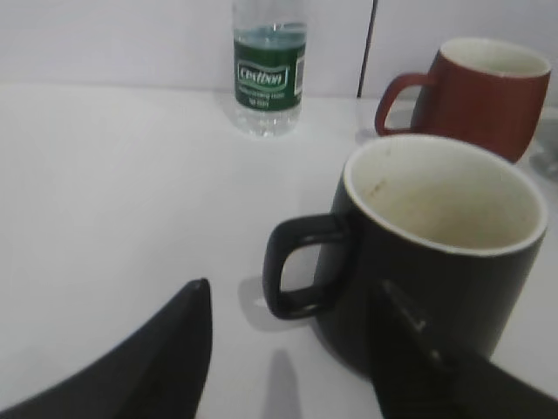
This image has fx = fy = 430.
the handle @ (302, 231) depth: 17 cm
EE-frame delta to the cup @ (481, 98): Right by 14 cm / up by 3 cm / forward by 20 cm
